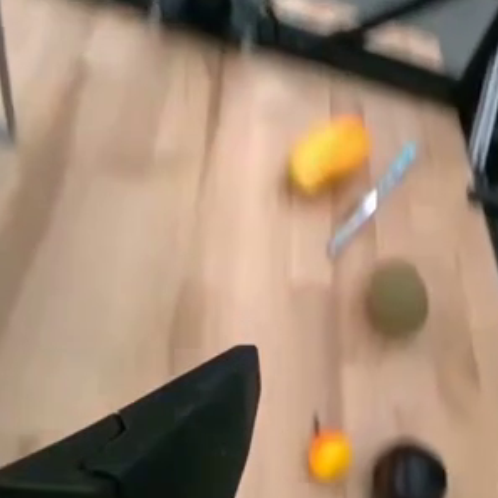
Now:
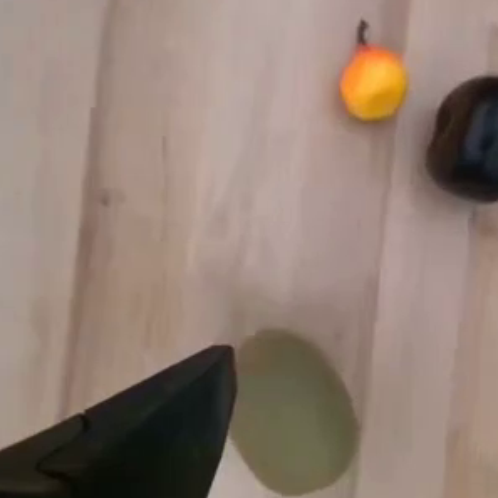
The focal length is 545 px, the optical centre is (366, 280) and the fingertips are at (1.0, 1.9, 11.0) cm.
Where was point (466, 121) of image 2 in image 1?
[393, 474]
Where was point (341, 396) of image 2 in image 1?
out of view
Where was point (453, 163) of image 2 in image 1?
out of view
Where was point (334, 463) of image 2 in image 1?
out of view
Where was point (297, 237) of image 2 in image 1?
out of view
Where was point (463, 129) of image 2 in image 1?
[392, 480]
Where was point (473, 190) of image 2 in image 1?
out of view
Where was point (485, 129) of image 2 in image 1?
[405, 477]
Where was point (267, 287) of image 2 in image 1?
out of view
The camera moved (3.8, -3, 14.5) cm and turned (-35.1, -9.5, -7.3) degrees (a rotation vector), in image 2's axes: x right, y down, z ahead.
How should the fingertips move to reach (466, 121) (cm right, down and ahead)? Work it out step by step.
In image 1: (393, 474)
Lens distortion: small, but the parallax is too slight for a reliable depth
Estimated depth ≈ 23.9 cm
Right of the camera = (x − centre x) × depth / focal length = (466 − 366) × 23.9 / 545 = 4.4 cm
Down from the camera = (y − centre y) × depth / focal length = (121 − 280) × 23.9 / 545 = -7.0 cm
From the fingertips = (right, down, depth) − fingertips = (4.4, -7.0, 23.9) − (1.0, 1.9, 11.0) = (3.4, -8.9, 12.9) cm
Between the fingers? no
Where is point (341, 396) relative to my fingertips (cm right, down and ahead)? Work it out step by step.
In image 1: out of view, so can't triangulate
Estimated depth ≈ 23.1 cm
Right of the camera = (x − centre x) × depth / focal length = (341 − 366) × 23.1 / 545 = -1.1 cm
Down from the camera = (y − centre y) × depth / focal length = (396 − 280) × 23.1 / 545 = 4.9 cm
From the fingertips = (right, down, depth) − fingertips = (-1.1, 4.9, 23.1) − (1.0, 1.9, 11.0) = (-2.1, 3.0, 12.1) cm
Between the fingers? no
